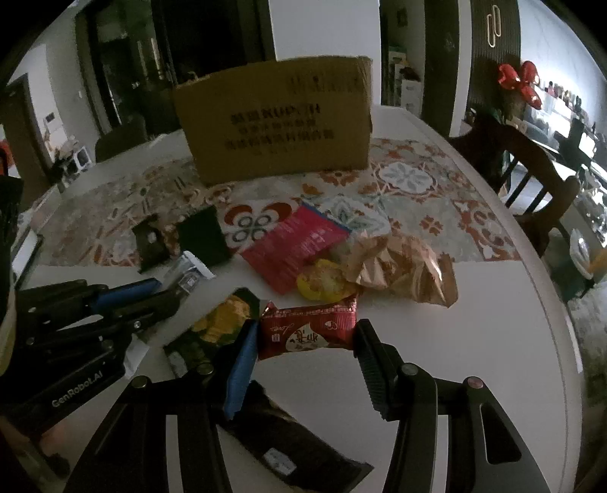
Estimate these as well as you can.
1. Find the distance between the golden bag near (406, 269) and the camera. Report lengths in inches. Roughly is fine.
~6 in
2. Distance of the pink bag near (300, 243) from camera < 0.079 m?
no
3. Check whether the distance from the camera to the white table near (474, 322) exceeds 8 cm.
yes
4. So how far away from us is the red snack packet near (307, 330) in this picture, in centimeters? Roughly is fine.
~11 cm
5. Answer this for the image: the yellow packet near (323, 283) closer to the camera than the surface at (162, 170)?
yes
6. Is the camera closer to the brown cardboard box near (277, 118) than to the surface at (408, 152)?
yes
